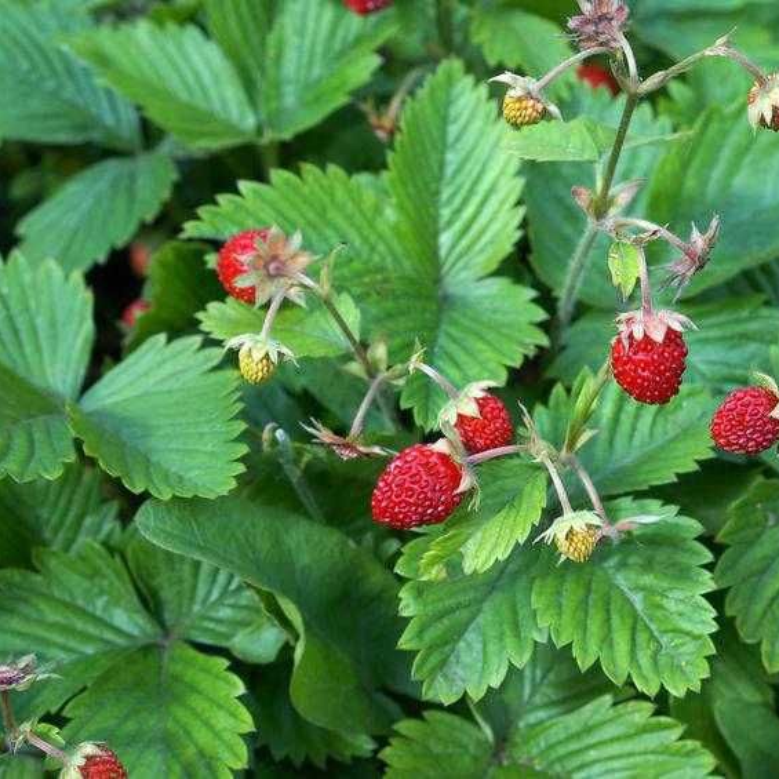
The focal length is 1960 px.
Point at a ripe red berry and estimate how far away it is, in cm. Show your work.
Position in the image: (418, 488)
Endpoints: (374, 519), (455, 462)
Span in pixels = sqrt((455 - 374)^2 + (519 - 462)^2) = 99 px
True span: about 1.6 cm
Distance = focal length * true span / span in pixels = 1960 * 1.6 / 99 = 31.7 cm
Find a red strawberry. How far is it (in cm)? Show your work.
Position in the image: (650, 355)
Endpoints: (647, 401), (652, 313)
Span in pixels = sqrt((652 - 647)^2 + (401 - 313)^2) = 88 px
True span: about 1.4 cm
Distance = focal length * true span / span in pixels = 1960 * 1.4 / 88 = 31.2 cm
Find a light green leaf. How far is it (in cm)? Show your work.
Position in the image: (549, 747)
Endpoints: (381, 753), (698, 745)
Span in pixels = sqrt((698 - 381)^2 + (753 - 745)^2) = 317 px
True span: about 5.7 cm
Distance = focal length * true span / span in pixels = 1960 * 5.7 / 317 = 35.2 cm
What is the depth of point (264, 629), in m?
0.36
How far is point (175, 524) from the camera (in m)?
0.34
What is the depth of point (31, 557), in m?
0.37
